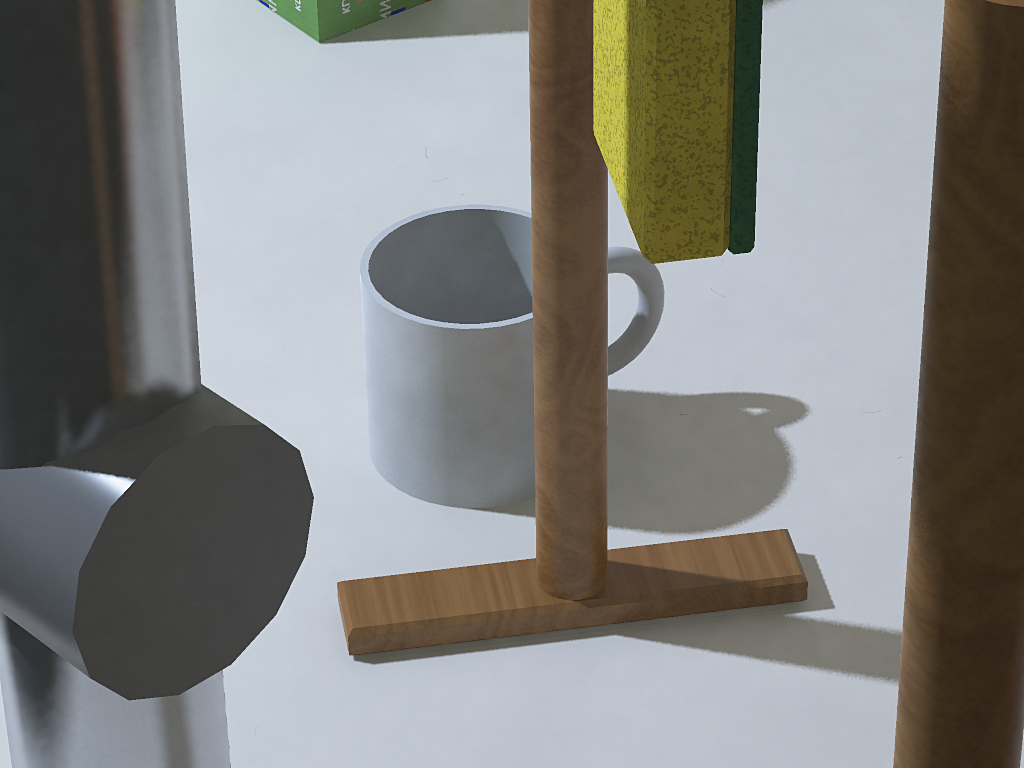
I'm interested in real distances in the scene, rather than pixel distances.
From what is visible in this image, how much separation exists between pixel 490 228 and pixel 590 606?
0.529 feet

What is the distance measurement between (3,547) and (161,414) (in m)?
0.054

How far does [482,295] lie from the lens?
1.257 metres

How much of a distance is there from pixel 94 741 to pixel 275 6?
653 millimetres

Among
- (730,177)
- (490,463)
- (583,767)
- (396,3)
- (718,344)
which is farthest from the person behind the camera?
(396,3)

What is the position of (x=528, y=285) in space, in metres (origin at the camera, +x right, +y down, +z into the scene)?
(0.006, -0.036, 1.247)

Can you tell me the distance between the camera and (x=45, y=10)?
78.6 centimetres

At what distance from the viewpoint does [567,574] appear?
1149 millimetres

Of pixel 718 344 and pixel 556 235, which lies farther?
pixel 718 344

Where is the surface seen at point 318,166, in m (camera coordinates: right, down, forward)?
(-0.081, -0.091, 1.409)

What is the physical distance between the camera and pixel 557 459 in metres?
1.121

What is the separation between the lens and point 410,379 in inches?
46.95

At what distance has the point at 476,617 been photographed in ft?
3.773

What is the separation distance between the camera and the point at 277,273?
134.4 centimetres

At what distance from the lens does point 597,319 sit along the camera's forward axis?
3.582 feet

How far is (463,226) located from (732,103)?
0.461 metres

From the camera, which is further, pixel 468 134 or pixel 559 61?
pixel 468 134
